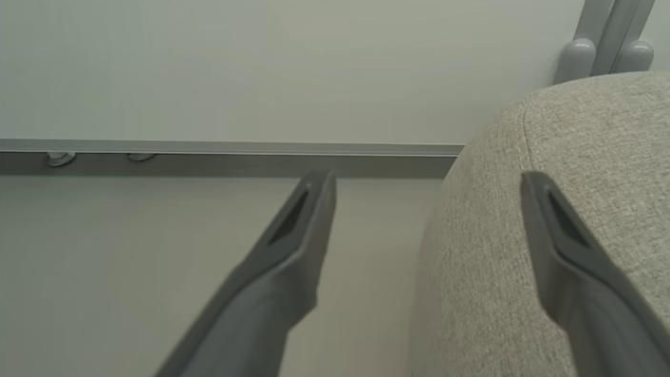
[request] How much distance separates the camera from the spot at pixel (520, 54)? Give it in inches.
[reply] 19.5 inches.
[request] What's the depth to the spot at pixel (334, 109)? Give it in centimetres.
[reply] 56.7 centimetres.
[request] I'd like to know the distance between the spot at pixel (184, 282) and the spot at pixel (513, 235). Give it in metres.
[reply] 0.449 metres.
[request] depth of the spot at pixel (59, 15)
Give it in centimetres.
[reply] 50.4 centimetres.
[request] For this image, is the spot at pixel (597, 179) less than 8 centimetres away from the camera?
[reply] Nope.
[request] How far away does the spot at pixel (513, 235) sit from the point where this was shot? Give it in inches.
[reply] 7.6 inches.
